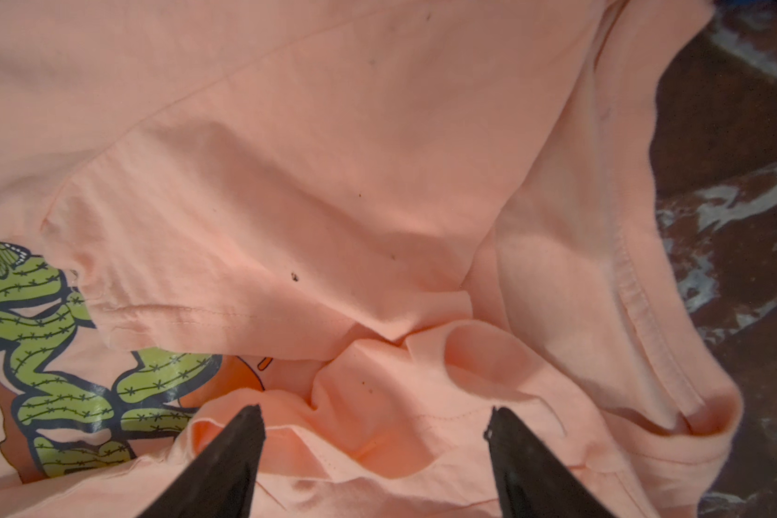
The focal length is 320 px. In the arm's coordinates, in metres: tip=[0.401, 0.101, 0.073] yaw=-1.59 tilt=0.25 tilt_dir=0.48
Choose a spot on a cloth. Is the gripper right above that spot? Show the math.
Cloth: at (319, 162)
Going straight down, the gripper lands at: (380, 344)
Error right in the picture ~ -0.028 m
Error up in the picture ~ 0.069 m
Picture right, in the arm's axes = (cos(yaw), sin(yaw)) = (cos(-1.59), sin(-1.59)) = (-0.019, -1.000)
Picture up, in the arm's axes = (-sin(yaw), cos(yaw)) = (1.000, -0.019)
Move = error right * picture right + error up * picture up = -0.028 * (-0.019, -1.000) + 0.069 * (1.000, -0.019) = (0.070, 0.027) m
Target = tip + move = (0.401, 0.101) + (0.070, 0.027) = (0.471, 0.128) m
Distance to move = sqrt(0.070**2 + 0.027**2) = 0.075 m
Lined up (within 0.02 m)? 0.075 >= 0.02, so no
